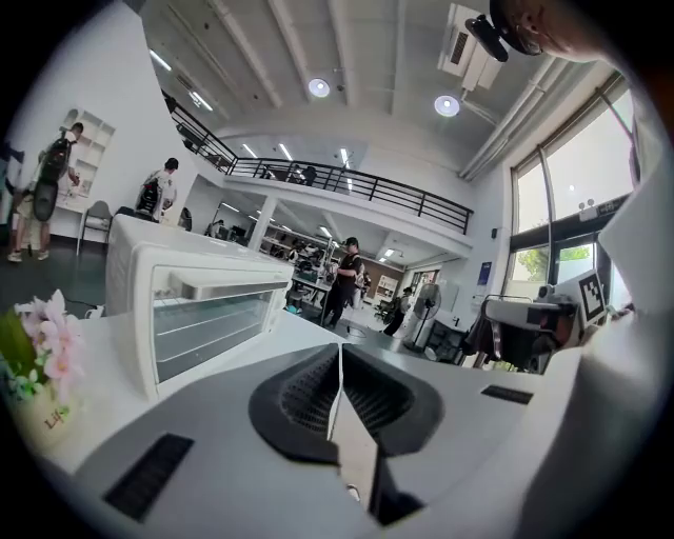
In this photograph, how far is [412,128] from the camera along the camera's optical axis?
327.6 cm

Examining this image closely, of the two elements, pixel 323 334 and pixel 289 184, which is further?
pixel 289 184

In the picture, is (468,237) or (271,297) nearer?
(271,297)

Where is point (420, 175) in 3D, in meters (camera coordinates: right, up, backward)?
(2.151, 2.405, -3.481)

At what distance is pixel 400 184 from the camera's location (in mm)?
3460

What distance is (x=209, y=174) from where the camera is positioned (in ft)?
11.86

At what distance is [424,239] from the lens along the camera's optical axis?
317.7 cm

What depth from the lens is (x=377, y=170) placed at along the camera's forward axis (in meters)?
3.69

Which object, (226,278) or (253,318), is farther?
(253,318)

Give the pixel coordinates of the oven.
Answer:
(194,311)

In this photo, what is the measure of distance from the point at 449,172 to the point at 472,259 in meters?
2.44

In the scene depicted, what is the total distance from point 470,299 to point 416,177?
314.8 centimetres

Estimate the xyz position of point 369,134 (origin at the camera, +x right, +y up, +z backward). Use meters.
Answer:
(0.911, 3.844, -3.704)

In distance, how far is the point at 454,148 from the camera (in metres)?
3.04

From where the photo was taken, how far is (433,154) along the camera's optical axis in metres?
3.31

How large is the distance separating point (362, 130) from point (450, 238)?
151.62 inches

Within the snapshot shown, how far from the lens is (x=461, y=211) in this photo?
10.699 ft

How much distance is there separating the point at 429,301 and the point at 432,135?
432.9 centimetres
